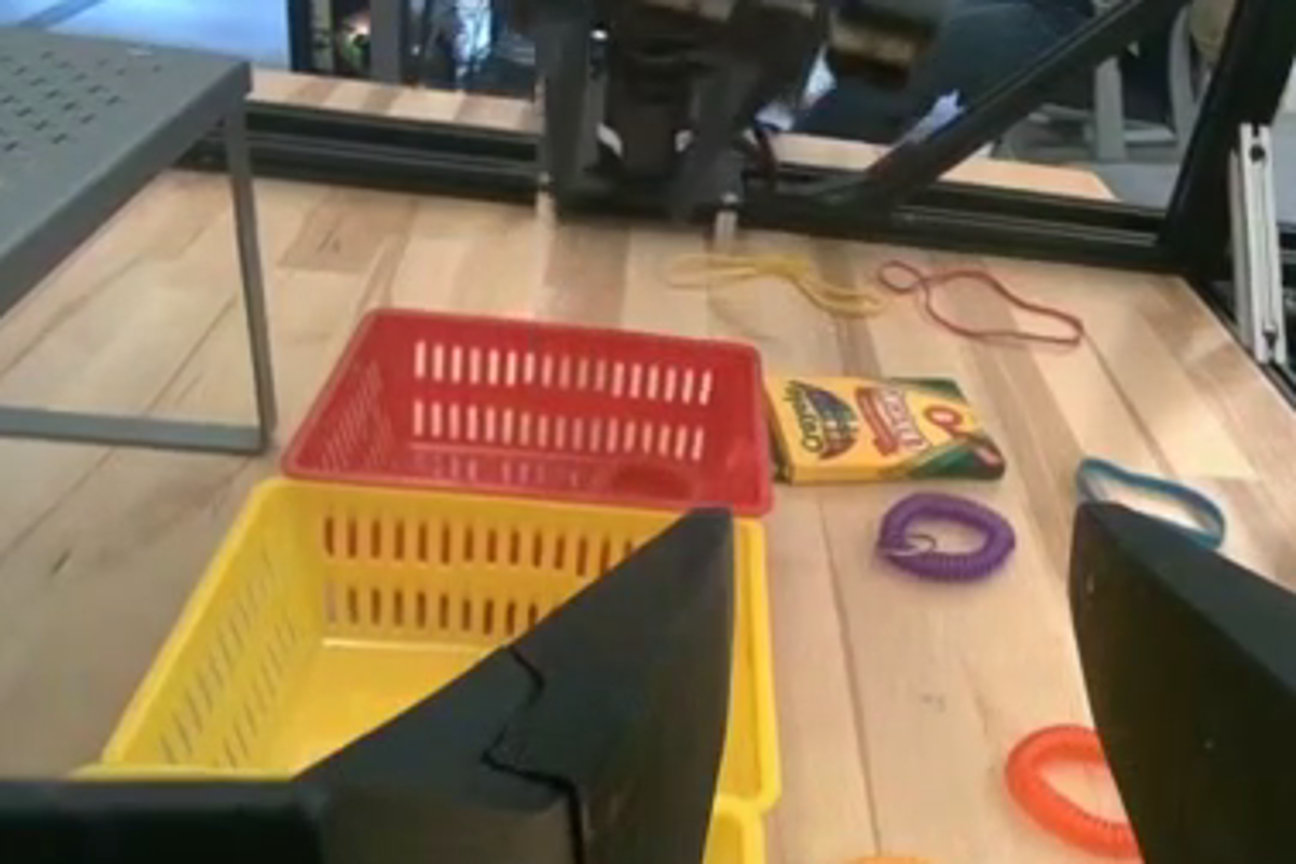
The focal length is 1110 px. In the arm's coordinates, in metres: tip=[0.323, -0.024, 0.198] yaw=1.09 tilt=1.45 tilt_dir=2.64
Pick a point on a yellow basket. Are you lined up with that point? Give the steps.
Yellow basket: at (372, 584)
Where the gripper would land if lowered vertically: below the picture
Error right in the picture ~ -0.127 m
Error up in the picture ~ 0.190 m
Picture right, in the arm's axes = (cos(yaw), sin(yaw)) = (cos(1.09), sin(1.09)) = (0.462, 0.887)
Picture up, in the arm's axes = (-sin(yaw), cos(yaw)) = (-0.887, 0.462)
Move = error right * picture right + error up * picture up = -0.127 * (0.462, 0.887) + 0.190 * (-0.887, 0.462) = (-0.227, -0.025) m
New position = tip + move = (0.323, -0.024) + (-0.227, -0.025) = (0.096, -0.049) m
Distance to move = sqrt((-0.227)**2 + (-0.025)**2) = 0.228 m
Lined up (within 0.02 m)? 0.228 >= 0.02, so no
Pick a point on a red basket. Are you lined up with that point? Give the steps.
Red basket: at (509, 406)
Where the gripper would land if lowered vertically: below the picture
Error right in the picture ~ -0.112 m
Error up in the picture ~ 0.300 m
Picture right, in the arm's axes = (cos(yaw), sin(yaw)) = (cos(1.09), sin(1.09)) = (0.462, 0.887)
Picture up, in the arm's axes = (-sin(yaw), cos(yaw)) = (-0.887, 0.462)
Move = error right * picture right + error up * picture up = -0.112 * (0.462, 0.887) + 0.300 * (-0.887, 0.462) = (-0.318, 0.039) m
New position = tip + move = (0.323, -0.024) + (-0.318, 0.039) = (0.005, 0.015) m
Distance to move = sqrt((-0.318)**2 + 0.039**2) = 0.320 m
Lined up (within 0.02 m)? 0.320 >= 0.02, so no
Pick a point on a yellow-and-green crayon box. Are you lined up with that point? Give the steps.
Yellow-and-green crayon box: at (858, 430)
Where the gripper would land if lowered vertically: below the picture
Error right in the picture ~ 0.033 m
Error up in the picture ~ 0.339 m
Picture right, in the arm's axes = (cos(yaw), sin(yaw)) = (cos(1.09), sin(1.09)) = (0.462, 0.887)
Picture up, in the arm's axes = (-sin(yaw), cos(yaw)) = (-0.887, 0.462)
Move = error right * picture right + error up * picture up = 0.033 * (0.462, 0.887) + 0.339 * (-0.887, 0.462) = (-0.285, 0.186) m
New position = tip + move = (0.323, -0.024) + (-0.285, 0.186) = (0.038, 0.162) m
Distance to move = sqrt((-0.285)**2 + 0.186**2) = 0.340 m
Lined up (within 0.02 m)? 0.340 >= 0.02, so no
